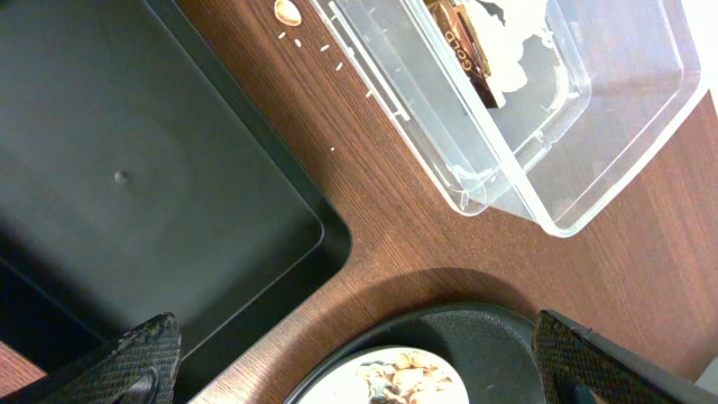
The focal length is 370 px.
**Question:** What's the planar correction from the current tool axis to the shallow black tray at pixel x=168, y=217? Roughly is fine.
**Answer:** left: 13 centimeters, then down: 5 centimeters

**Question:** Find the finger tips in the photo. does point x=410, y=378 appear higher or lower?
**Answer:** lower

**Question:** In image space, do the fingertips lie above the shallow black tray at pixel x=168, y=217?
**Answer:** no

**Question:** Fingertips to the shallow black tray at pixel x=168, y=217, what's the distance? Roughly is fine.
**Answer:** 20 centimeters

